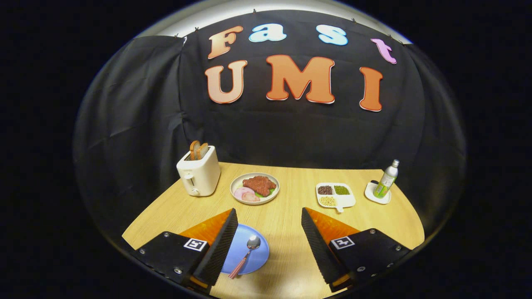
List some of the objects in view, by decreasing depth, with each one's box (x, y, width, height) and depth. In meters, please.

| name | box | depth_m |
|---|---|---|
| orange letter | [205, 60, 42, 44] | 0.721 |
| white divided dish | [230, 172, 50, 33] | 0.578 |
| orange letter | [266, 55, 69, 49] | 0.546 |
| cooked meat | [243, 176, 33, 21] | 0.540 |
| orange letter | [359, 67, 24, 45] | 0.536 |
| bread slice | [190, 140, 10, 20] | 0.492 |
| white divided dish | [365, 182, 27, 22] | 0.482 |
| bread slice | [195, 143, 13, 17] | 0.478 |
| white toaster | [176, 146, 45, 50] | 0.445 |
| white divided dish | [316, 183, 40, 30] | 0.428 |
| silver spoon | [229, 235, 32, 44] | 0.290 |

